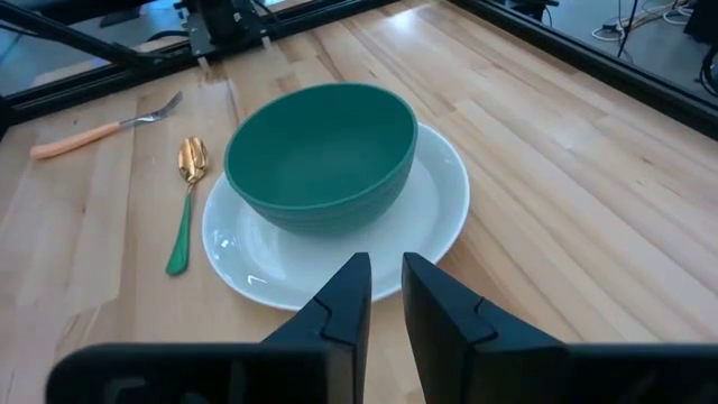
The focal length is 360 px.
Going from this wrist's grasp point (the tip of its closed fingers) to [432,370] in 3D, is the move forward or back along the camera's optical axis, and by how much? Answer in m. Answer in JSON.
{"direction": "back", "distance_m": 0.031}

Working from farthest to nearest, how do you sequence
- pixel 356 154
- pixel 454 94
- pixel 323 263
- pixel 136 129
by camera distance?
1. pixel 136 129
2. pixel 454 94
3. pixel 356 154
4. pixel 323 263

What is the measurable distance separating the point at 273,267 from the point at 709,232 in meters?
0.326

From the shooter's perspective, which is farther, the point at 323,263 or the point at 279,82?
the point at 279,82

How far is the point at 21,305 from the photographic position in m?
0.313

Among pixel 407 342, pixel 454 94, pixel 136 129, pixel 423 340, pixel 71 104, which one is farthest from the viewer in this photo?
pixel 71 104

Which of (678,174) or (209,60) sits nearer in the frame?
(678,174)

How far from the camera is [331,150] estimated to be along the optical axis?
348 millimetres

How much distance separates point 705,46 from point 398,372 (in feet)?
8.817

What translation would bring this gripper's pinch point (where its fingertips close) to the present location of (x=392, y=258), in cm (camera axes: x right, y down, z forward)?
(1.6, 2.4, 17.2)

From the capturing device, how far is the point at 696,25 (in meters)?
1.979

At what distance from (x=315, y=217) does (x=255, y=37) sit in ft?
1.533

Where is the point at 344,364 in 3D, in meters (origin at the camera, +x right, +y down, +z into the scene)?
(-0.002, 0.022, 0.050)

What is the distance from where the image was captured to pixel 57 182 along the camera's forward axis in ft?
1.416

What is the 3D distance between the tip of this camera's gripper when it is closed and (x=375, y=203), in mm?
146

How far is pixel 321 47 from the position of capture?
22.31 inches

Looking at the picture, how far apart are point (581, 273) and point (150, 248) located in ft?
1.180

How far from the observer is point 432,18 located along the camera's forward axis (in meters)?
0.581

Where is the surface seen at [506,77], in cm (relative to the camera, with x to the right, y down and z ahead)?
(17.9, -15.1, 43.4)

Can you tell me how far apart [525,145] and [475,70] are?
15.4cm

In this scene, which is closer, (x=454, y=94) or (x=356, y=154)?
(x=356, y=154)

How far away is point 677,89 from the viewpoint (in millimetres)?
347

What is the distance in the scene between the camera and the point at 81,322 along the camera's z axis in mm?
292

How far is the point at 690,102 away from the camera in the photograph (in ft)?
1.093

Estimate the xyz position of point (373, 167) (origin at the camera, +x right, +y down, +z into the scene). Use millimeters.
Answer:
(14, -33, 332)

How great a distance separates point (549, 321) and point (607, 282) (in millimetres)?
53

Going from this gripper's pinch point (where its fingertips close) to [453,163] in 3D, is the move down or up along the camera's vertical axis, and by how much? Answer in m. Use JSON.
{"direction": "up", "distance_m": 0.053}
